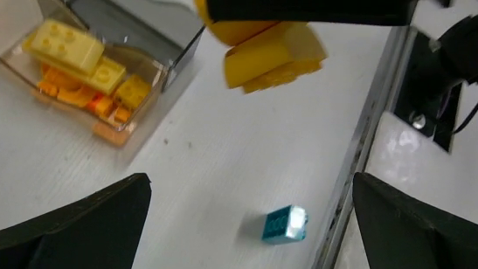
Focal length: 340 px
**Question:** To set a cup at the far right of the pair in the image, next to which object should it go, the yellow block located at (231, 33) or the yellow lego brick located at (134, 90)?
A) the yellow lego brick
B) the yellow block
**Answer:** B

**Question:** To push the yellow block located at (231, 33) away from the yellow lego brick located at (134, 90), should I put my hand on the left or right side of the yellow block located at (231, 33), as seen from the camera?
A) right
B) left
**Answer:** B

